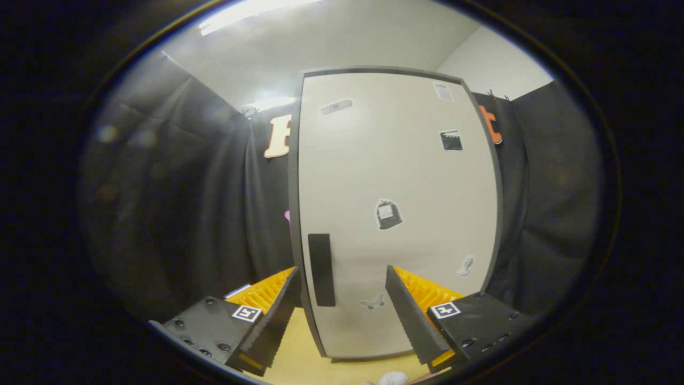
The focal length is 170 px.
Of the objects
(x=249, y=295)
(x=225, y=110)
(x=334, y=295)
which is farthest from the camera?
(x=225, y=110)

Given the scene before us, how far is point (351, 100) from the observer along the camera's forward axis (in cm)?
25.0

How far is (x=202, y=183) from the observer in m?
0.582

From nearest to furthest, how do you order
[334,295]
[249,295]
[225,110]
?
[249,295] < [334,295] < [225,110]

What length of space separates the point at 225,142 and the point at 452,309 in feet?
3.412

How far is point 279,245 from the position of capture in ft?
2.693

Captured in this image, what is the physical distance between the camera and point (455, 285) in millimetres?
231

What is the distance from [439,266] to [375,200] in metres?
0.163

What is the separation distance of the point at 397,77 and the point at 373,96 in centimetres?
8.4

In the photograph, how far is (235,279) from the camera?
658 mm

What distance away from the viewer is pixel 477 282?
227 mm

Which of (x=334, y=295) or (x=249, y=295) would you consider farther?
(x=334, y=295)

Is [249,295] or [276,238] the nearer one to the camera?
[249,295]

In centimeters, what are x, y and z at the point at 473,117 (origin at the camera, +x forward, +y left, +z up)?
(23.3, -24.3, 18.1)

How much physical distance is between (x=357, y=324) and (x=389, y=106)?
0.443m

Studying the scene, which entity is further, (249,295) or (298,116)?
(298,116)

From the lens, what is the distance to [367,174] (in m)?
0.245

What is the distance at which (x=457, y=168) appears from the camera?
0.771ft

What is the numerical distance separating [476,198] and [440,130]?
142 millimetres

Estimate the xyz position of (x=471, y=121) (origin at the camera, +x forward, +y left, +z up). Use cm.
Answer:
(23.4, -23.1, 16.8)

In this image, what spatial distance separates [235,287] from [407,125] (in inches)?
39.52

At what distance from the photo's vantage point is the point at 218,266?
0.586m

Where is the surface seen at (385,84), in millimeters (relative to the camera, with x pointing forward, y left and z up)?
(247, -70, 239)
